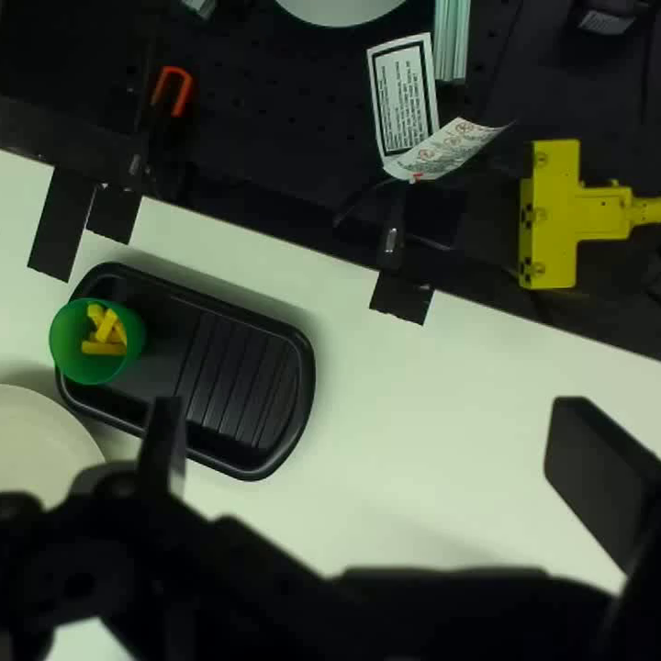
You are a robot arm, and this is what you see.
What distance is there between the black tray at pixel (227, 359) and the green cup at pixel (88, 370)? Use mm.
approx. 130 millimetres
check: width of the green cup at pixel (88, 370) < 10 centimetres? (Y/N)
Y
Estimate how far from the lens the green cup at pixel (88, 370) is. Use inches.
approx. 24.8 inches
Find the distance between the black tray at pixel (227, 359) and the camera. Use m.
approx. 0.642 metres
